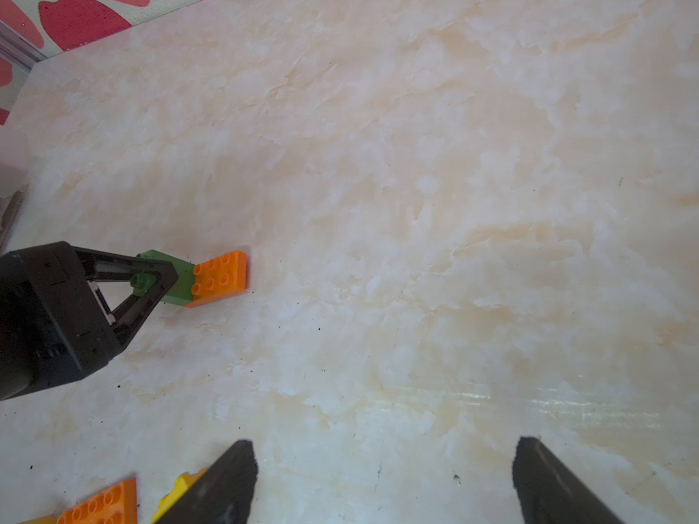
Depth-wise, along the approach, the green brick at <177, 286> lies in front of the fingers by 156 mm.
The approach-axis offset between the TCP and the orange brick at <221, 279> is 173 mm.
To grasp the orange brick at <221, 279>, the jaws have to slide left.
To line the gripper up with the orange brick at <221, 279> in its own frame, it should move 132 mm left and 36 mm down.
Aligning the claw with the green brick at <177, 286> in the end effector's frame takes 158 mm left and 33 mm down.
